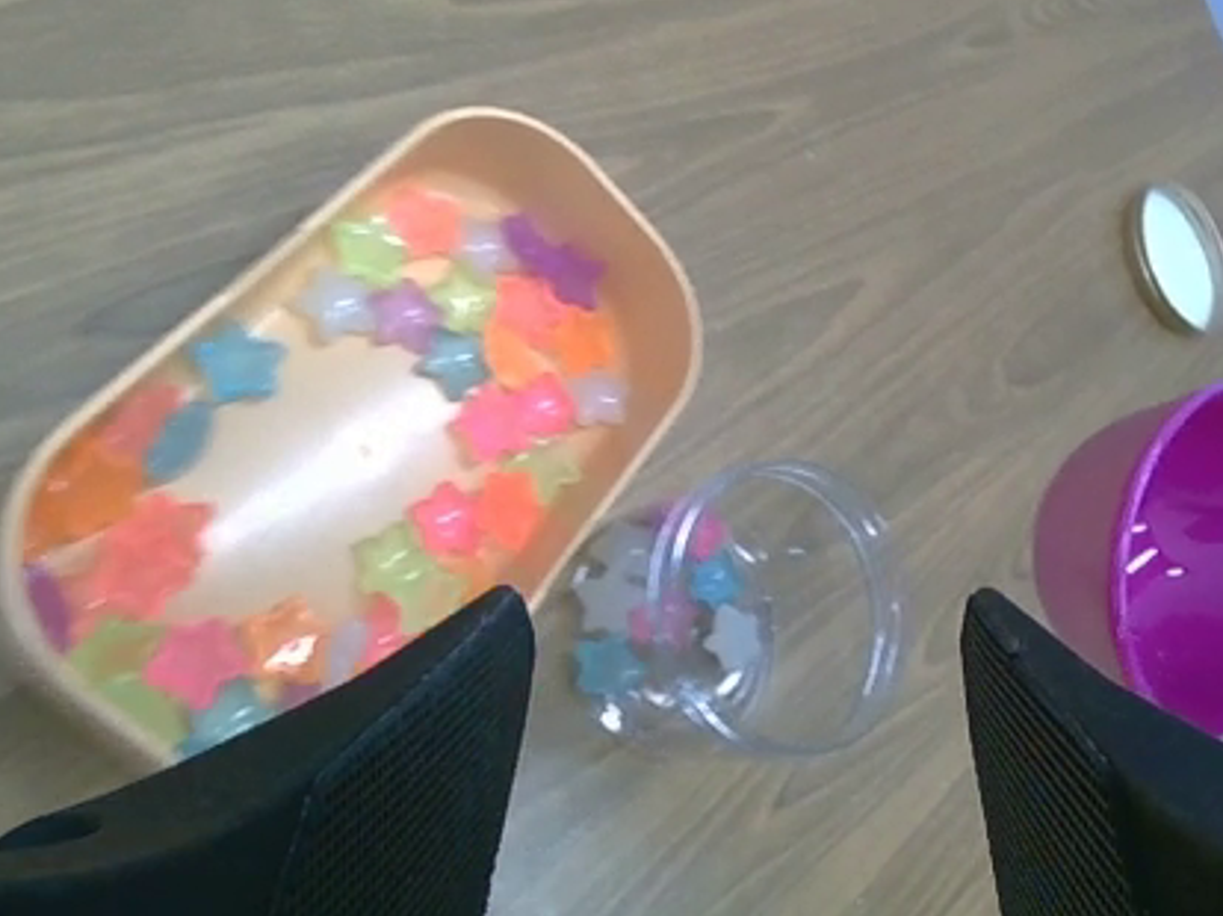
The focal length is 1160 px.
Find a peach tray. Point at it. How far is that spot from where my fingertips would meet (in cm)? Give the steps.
Where the fingertips would meet: pixel (738, 609), depth ≈ 14.9 cm
Peach tray: pixel (317, 465), depth ≈ 29.6 cm
Forward = object depth - fingertip depth = 29.6 - 14.9 = 14.7 cm
Right of the fingertips ≈ -11.4 cm
Down from the fingertips ≈ -1.8 cm
Distance = √(forward² + right² + down²) = √(14.7² + (-11.4)² + (-1.8)²) = 18.7 cm
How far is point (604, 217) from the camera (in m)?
0.339
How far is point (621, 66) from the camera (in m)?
0.402
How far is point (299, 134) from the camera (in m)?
0.320
